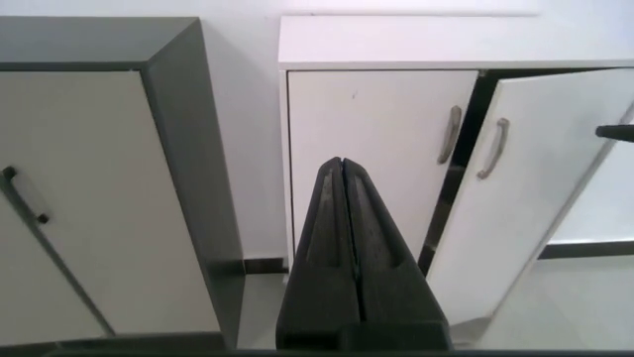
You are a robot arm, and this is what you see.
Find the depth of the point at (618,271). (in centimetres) ~107.4 cm
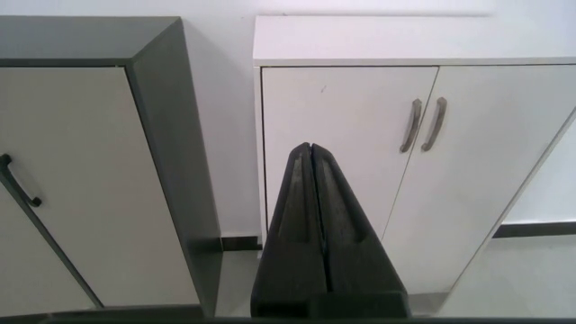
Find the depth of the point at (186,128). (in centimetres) ~61.4 cm
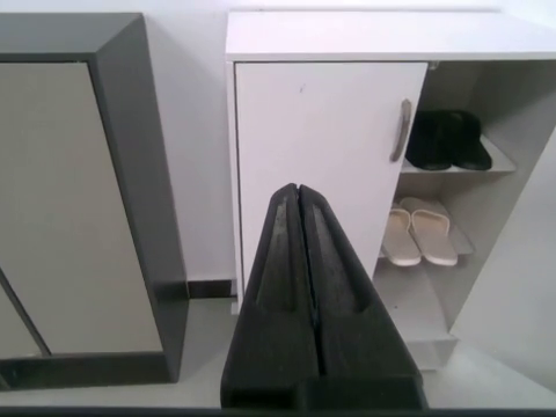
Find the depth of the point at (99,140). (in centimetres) ~50.4 cm
